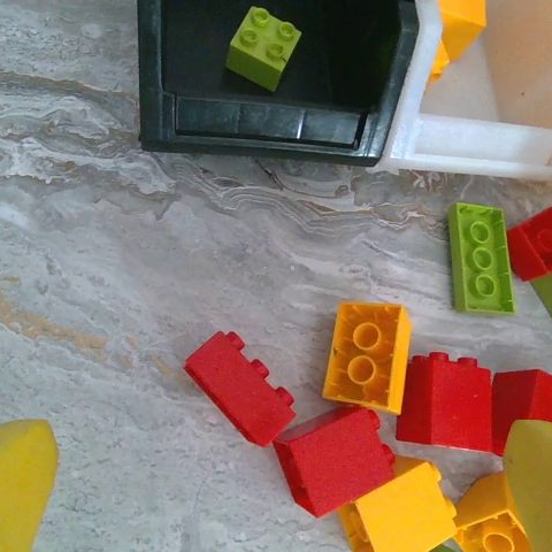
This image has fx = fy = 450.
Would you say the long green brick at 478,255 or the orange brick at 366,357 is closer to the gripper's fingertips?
orange brick

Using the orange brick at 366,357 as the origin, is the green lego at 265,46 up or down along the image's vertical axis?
up

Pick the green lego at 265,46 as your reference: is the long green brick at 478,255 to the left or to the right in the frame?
right

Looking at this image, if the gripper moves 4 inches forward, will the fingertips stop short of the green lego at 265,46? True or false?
True.

